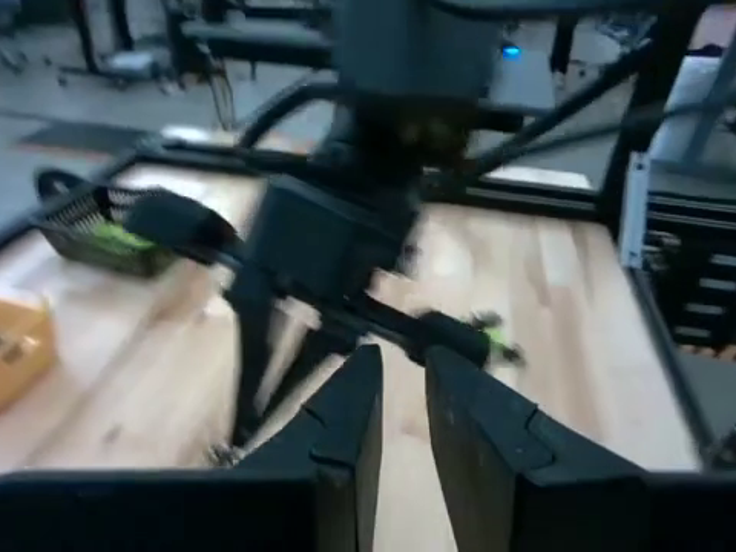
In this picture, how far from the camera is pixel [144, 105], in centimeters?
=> 361.2 cm
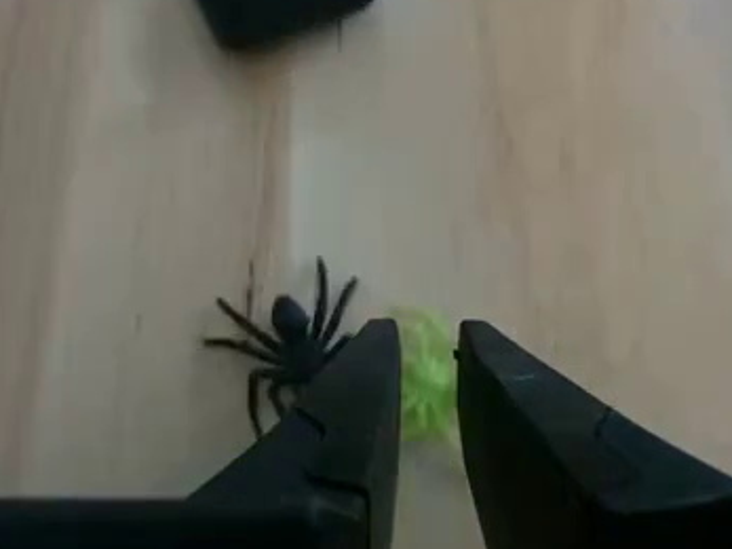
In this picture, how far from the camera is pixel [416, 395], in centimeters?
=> 11.9 cm
